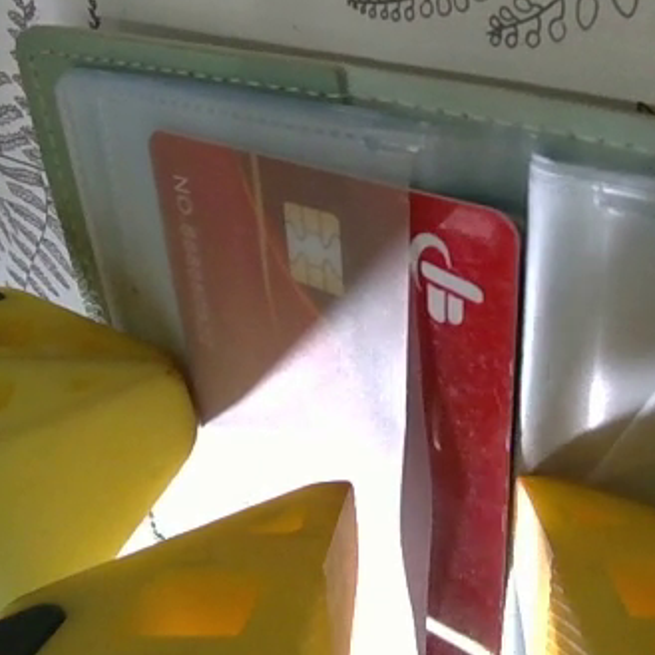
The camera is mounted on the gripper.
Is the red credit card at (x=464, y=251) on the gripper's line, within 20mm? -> Nope.
